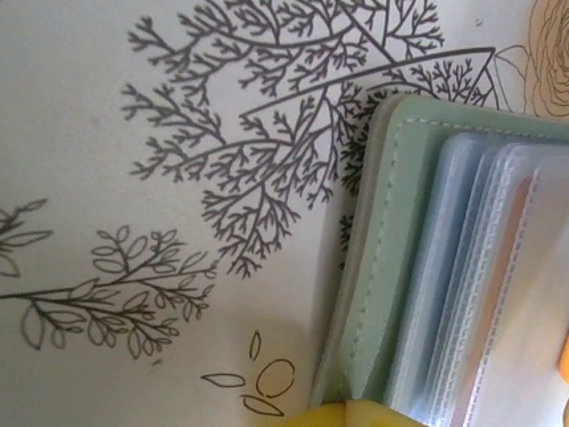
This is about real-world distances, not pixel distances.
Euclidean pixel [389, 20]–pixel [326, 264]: 3.8 centimetres.
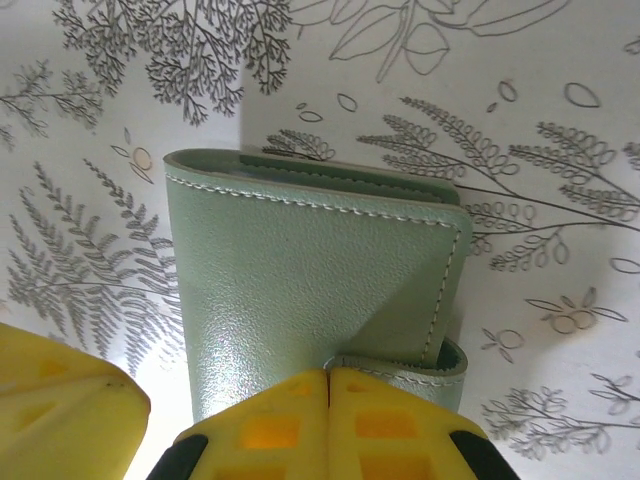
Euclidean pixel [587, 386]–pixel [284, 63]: 10.9 centimetres.
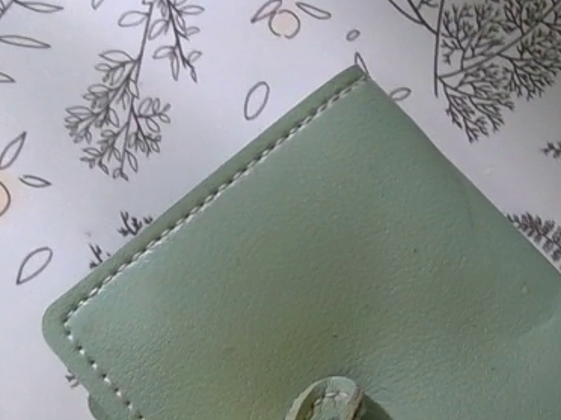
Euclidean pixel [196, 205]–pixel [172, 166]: 1.4 centimetres.
